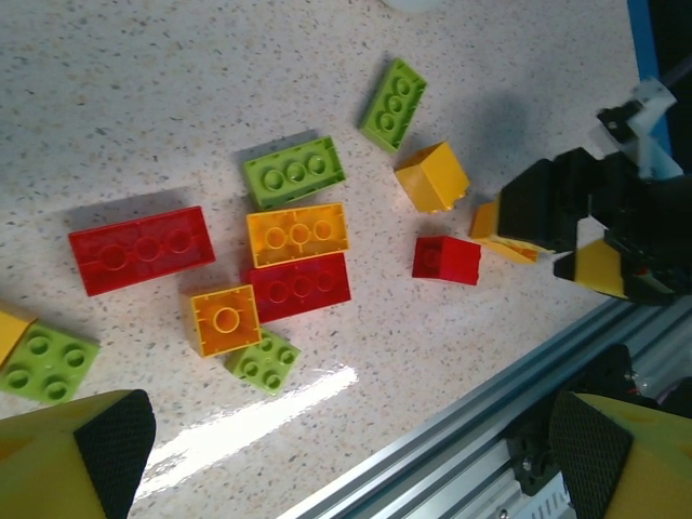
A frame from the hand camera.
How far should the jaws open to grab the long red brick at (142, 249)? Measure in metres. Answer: Probably around 0.031m.
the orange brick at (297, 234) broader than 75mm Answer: Nope
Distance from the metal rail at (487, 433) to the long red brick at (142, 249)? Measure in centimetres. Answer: Estimated: 31.4cm.
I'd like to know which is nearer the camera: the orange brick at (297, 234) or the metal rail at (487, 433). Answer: The orange brick, it seems.
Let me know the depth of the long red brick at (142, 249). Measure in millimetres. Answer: Depth: 213mm.
